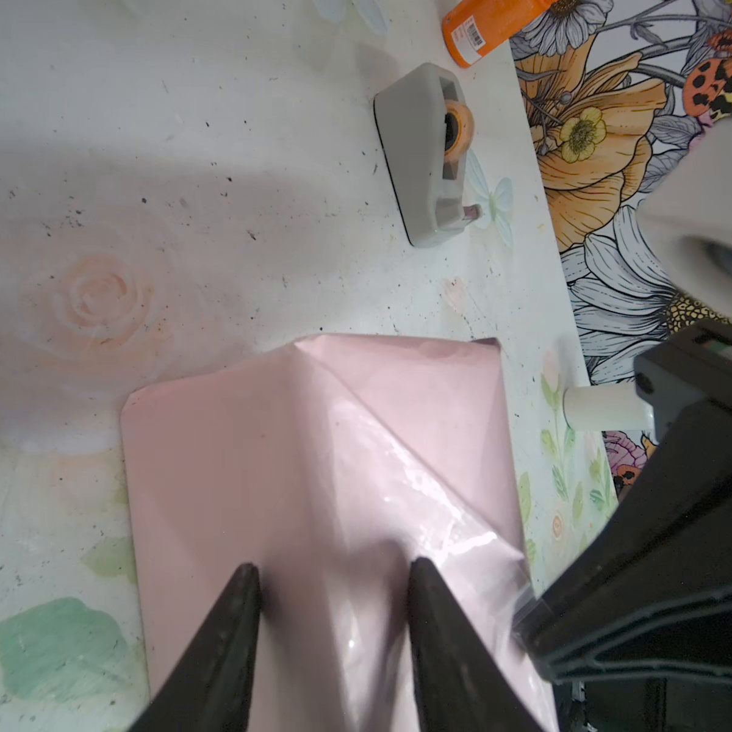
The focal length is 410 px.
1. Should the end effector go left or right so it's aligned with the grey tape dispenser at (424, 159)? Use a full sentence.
Relative to the gripper, the grey tape dispenser at (424, 159) is on the right.
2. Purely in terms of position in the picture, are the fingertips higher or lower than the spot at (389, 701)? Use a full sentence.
The fingertips are higher in the picture.
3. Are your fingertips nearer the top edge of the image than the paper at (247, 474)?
No.
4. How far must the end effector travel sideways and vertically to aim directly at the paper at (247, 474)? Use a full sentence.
The alignment correction needed for the paper at (247, 474) in the gripper's frame is 20 mm to the left and 19 mm up.
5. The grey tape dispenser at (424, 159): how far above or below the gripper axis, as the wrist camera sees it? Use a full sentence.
To line the gripper up with the grey tape dispenser at (424, 159) in its own frame, it must move 70 mm up.
